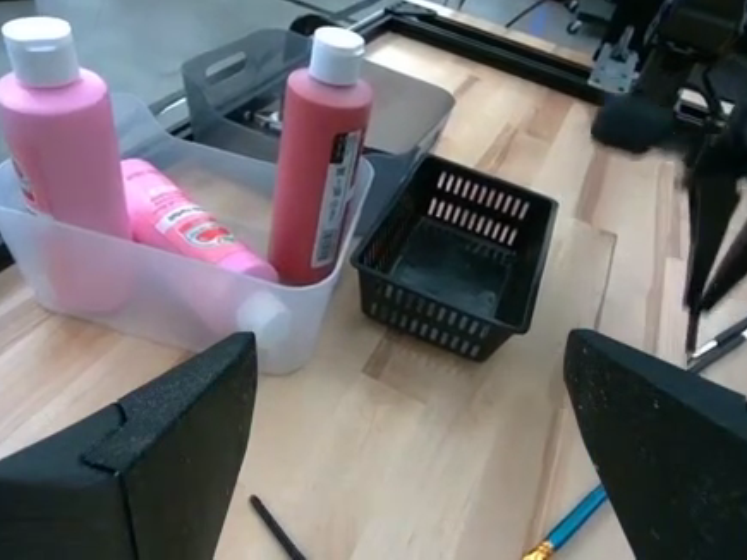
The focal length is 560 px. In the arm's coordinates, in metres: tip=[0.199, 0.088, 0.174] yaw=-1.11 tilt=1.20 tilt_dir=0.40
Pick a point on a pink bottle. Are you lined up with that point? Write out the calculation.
Pink bottle: pixel (328, 95)
Where the gripper would land, going straight down: below the picture
Gap right in the picture ≈ -0.021 m
Gap up in the picture ≈ 0.210 m
Picture right, in the arm's axes = (cos(yaw), sin(yaw)) = (cos(-1.11), sin(-1.11)) = (0.445, -0.896)
Picture up, in the arm's axes = (-sin(yaw), cos(yaw)) = (0.896, 0.445)
Move = gap right × picture right + gap up × picture up = -0.021 × (0.445, -0.896) + 0.210 × (0.896, 0.445) = (0.179, 0.112) m
New position = tip + move = (0.199, 0.088) + (0.179, 0.112) = (0.378, 0.200) m
Length of the move = √(0.179² + 0.112²) = 0.211 m
Lined up (within 0.02 m)? 0.211 ≥ 0.02, so no
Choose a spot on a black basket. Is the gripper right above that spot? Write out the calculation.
Black basket: pixel (450, 256)
Where the gripper would land, going straight down: below the picture
Gap right in the picture ≈ 0.089 m
Gap up in the picture ≈ 0.258 m
Picture right, in the arm's axes = (cos(yaw), sin(yaw)) = (cos(-1.11), sin(-1.11)) = (0.445, -0.896)
Picture up, in the arm's axes = (-sin(yaw), cos(yaw)) = (0.896, 0.445)
Move = gap right × picture right + gap up × picture up = 0.089 × (0.445, -0.896) + 0.258 × (0.896, 0.445) = (0.271, 0.035) m
New position = tip + move = (0.199, 0.088) + (0.271, 0.035) = (0.470, 0.123) m
Length of the move = √(0.271² + 0.035²) = 0.273 m
Lined up (within 0.02 m)? 0.273 ≥ 0.02, so no
